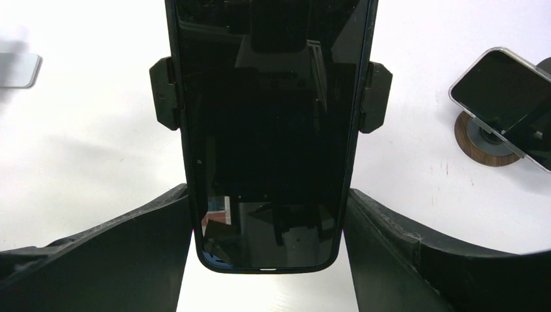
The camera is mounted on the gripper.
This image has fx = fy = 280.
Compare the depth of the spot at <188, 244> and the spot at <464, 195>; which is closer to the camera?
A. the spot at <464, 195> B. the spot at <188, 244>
B
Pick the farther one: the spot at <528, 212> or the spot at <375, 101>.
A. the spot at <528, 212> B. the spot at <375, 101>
A
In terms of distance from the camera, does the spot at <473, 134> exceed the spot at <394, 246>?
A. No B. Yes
B
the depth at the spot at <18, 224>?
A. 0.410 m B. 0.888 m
A
